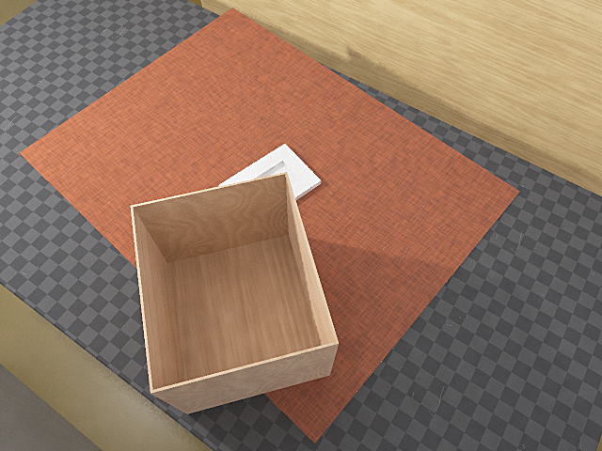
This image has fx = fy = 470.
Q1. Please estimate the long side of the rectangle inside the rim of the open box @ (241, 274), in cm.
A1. 19.0

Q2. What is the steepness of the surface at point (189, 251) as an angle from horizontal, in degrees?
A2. 90

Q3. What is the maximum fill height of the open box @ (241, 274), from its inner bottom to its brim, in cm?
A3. 14.6

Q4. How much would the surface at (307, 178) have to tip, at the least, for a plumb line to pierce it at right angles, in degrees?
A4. 0

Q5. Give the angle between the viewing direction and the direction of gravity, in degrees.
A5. 28

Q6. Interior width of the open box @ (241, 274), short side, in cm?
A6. 16.5

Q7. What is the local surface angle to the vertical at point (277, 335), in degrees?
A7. 90

